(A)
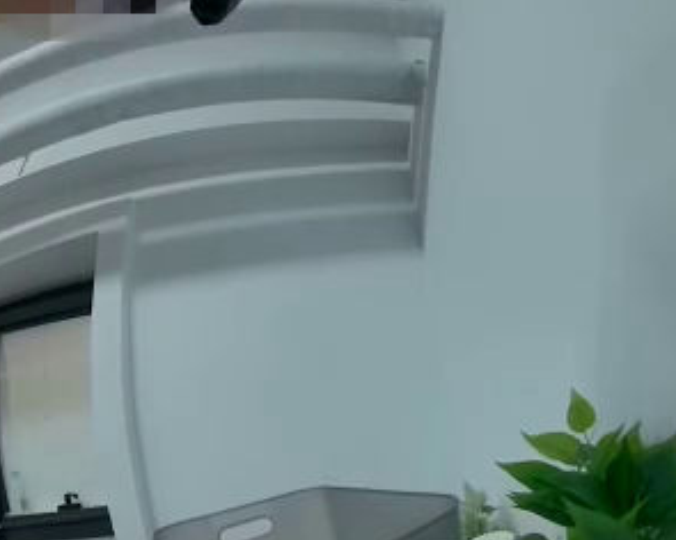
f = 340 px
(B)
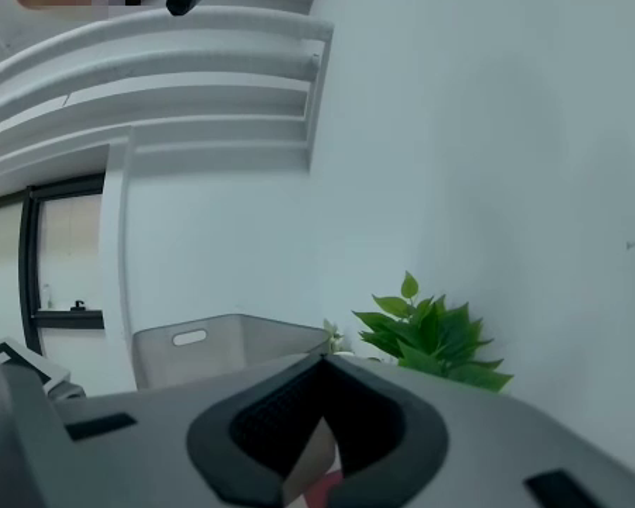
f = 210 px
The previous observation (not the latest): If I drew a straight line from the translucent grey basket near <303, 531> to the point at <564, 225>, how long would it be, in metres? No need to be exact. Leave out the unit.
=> 0.58
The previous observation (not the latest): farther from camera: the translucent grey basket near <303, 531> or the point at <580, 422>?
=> translucent grey basket near <303, 531>
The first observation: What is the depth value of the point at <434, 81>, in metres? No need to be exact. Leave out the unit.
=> 0.94
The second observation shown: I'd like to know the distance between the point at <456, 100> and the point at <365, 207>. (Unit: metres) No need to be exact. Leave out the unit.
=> 0.35
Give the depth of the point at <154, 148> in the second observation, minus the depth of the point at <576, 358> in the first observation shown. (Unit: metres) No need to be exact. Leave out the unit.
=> 0.47
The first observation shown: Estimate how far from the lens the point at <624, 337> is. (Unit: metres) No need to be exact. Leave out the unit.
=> 0.27
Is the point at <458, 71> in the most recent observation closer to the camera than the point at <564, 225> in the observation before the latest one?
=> yes
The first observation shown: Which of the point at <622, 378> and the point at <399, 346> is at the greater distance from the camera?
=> point at <399, 346>
